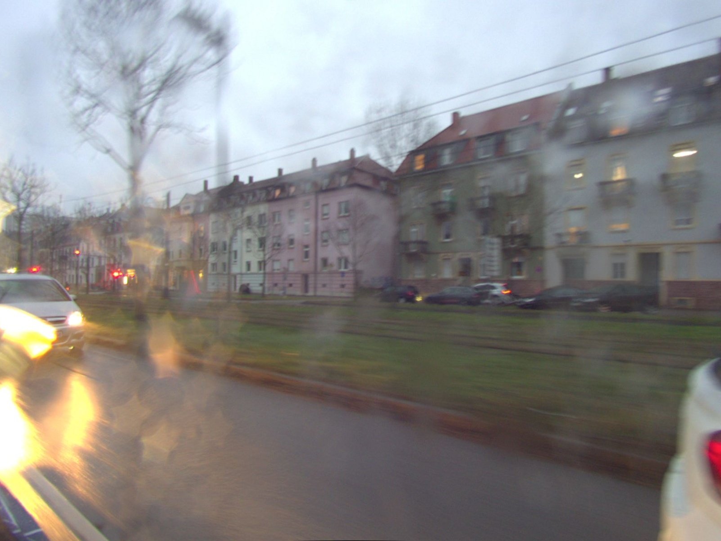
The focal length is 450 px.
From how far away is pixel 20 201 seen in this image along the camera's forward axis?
2040 centimetres

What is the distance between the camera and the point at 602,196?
32.7 meters

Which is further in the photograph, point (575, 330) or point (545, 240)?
point (545, 240)

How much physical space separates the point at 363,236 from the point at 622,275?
26.0 metres

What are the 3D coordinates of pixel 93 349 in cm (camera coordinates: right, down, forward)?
(-576, 166, 961)

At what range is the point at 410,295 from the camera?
3467 cm

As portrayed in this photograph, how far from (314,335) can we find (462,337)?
3.69m

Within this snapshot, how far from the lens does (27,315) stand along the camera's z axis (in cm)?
899

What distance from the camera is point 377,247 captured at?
173 ft

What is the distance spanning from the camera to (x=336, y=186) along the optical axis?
51.6 m

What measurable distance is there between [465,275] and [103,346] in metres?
35.9

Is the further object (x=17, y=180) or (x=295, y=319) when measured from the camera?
(x=17, y=180)

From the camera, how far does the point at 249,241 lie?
6229 cm

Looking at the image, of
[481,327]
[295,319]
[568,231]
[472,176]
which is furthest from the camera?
[472,176]

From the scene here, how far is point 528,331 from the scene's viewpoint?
12.7m

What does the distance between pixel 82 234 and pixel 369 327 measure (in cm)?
4409

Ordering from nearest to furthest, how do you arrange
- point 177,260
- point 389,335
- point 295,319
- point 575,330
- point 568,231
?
point 389,335
point 575,330
point 295,319
point 568,231
point 177,260

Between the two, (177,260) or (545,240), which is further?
(177,260)

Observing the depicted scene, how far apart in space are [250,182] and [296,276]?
75.4 ft

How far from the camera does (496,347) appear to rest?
30.0 feet

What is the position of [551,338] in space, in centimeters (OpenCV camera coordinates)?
(454, 157, 1077)

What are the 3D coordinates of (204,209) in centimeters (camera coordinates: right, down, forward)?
(-2468, -937, 7065)

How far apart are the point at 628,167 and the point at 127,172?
109 ft
